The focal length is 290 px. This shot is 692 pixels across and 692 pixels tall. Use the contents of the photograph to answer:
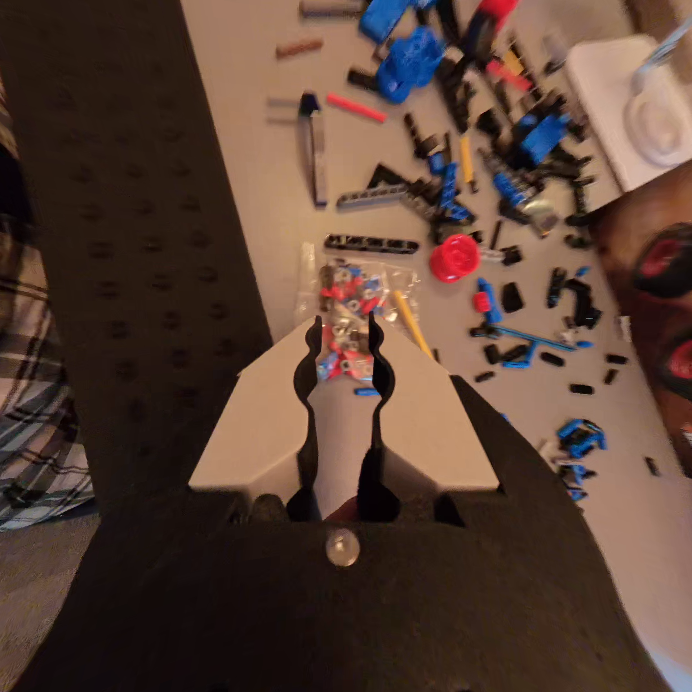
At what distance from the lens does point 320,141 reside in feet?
0.628

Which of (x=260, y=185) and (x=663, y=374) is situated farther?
(x=663, y=374)

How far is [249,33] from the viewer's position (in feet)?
0.694

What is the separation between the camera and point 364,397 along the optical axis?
0.197 m

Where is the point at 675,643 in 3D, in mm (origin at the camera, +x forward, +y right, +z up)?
(240, 273, -247)

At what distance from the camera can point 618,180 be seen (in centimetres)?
30.3

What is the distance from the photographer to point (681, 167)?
213 millimetres

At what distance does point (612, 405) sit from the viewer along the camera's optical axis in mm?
257

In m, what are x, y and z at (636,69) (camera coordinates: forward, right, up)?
(0.332, 0.332, 0.317)

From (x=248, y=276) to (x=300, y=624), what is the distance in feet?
0.548

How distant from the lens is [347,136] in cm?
22.2

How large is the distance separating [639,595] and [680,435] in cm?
14.0

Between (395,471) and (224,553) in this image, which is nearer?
(224,553)

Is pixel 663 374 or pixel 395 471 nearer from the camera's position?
pixel 395 471

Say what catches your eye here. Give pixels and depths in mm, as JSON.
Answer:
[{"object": "red wheel hub", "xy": [455, 258], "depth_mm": 217}, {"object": "white container", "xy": [633, 112], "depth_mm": 311}]

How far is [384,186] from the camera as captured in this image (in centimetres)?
22.1

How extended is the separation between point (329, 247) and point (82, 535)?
40.13 inches

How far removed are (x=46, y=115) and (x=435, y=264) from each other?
0.789 ft
